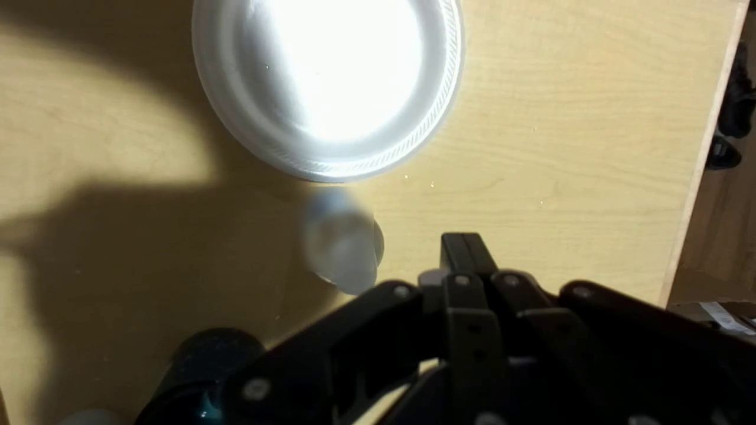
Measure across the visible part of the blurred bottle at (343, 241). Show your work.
Actual size ≈ 6.0 cm
Edge pixels: (302, 241), (383, 241)
Size in pixels = 383 − 302 = 81 px
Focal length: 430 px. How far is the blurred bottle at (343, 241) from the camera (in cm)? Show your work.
Distance from the camera = focal length × actual size / size in pixels = 430 × 6.0 / 81 = 31.9 cm
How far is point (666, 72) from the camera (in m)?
0.449
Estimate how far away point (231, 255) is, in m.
0.390
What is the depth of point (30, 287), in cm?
35.9
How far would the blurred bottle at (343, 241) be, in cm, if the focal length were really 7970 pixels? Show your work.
Distance from the camera = focal length × actual size / size in pixels = 7970 × 6.0 / 81 = 590.4 cm
